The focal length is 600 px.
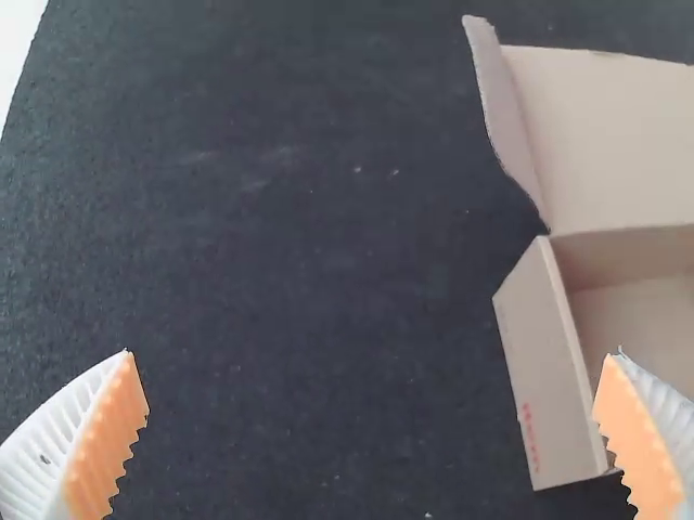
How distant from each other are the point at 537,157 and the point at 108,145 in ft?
0.969

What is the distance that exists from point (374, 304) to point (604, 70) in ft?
0.700

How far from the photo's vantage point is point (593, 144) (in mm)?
317

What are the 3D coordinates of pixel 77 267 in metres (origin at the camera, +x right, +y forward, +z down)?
(-0.195, 0.349, -0.003)

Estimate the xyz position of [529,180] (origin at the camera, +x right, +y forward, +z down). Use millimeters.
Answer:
(76, 282, -44)

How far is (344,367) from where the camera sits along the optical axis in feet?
1.138

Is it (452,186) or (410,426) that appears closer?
(410,426)

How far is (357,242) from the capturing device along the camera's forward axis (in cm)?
38.2

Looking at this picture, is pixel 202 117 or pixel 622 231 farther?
pixel 202 117

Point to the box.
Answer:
(587, 270)

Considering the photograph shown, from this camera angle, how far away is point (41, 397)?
31.1 centimetres

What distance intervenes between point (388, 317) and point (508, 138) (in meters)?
0.144

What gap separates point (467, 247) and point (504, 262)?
2.7cm

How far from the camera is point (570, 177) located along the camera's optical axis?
0.306 meters

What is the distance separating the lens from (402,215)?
15.53 inches

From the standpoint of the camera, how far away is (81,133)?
0.393 metres

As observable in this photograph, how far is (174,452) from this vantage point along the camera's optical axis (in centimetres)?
31.3
